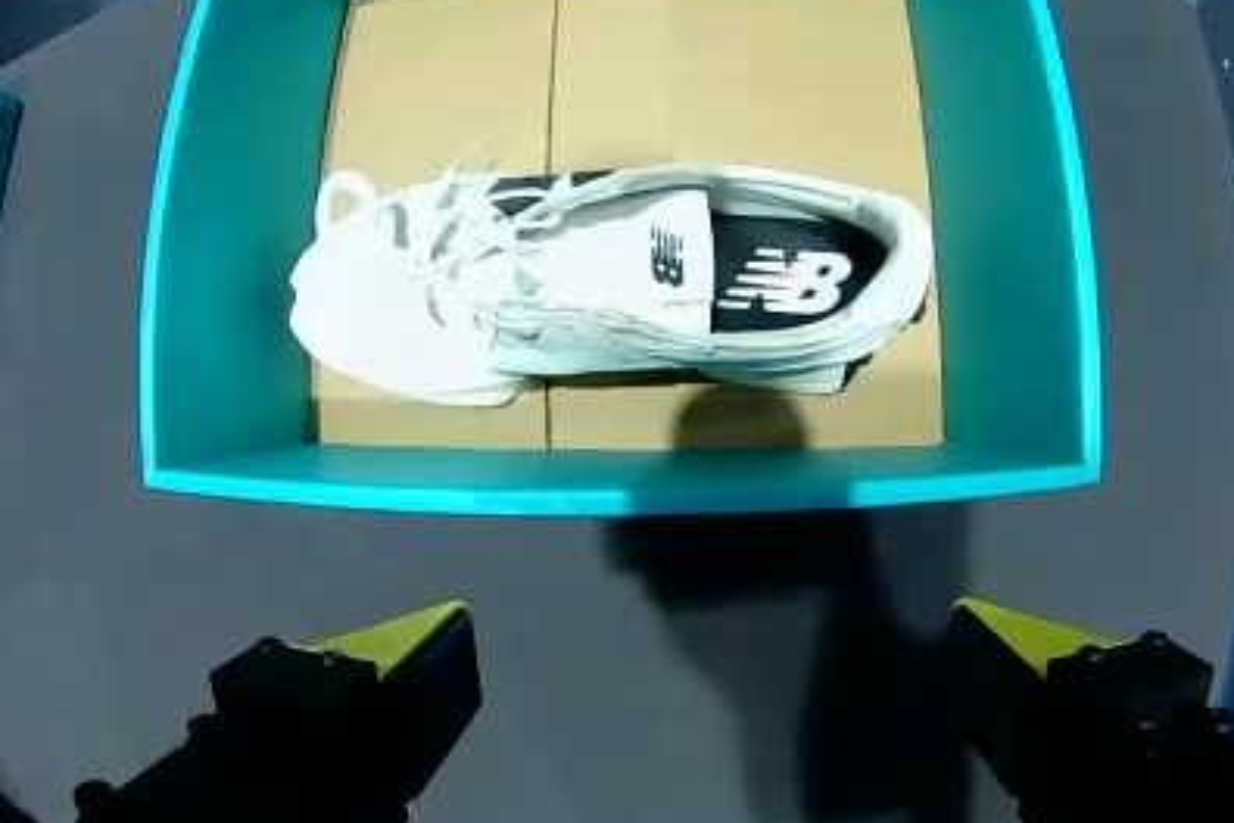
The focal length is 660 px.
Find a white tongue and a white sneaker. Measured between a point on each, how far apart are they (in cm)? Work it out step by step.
White tongue: pixel (631, 254), depth ≈ 24.0 cm
White sneaker: pixel (459, 285), depth ≈ 23.8 cm
Difference across the image ≈ 6.7 cm
Depth difference = 24.0 − 23.8 = 0.2 cm
Straight-line distance = √(difference across the image² + depth difference²) = √(6.7² + 0.2²) = 6.7 cm
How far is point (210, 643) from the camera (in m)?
0.32
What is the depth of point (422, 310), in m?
0.26
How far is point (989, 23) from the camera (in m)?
0.26
